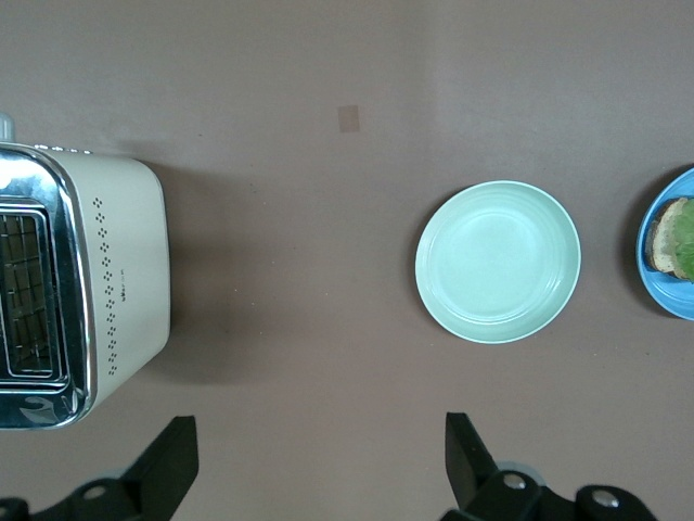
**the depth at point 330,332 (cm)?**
54.1

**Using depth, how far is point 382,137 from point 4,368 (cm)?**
43.4

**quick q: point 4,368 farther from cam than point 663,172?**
No.

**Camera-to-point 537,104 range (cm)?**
48.8

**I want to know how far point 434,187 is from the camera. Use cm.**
50.6

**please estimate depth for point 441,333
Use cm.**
54.1

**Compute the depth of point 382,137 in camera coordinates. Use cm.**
49.5

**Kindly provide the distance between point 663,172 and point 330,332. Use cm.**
45.1

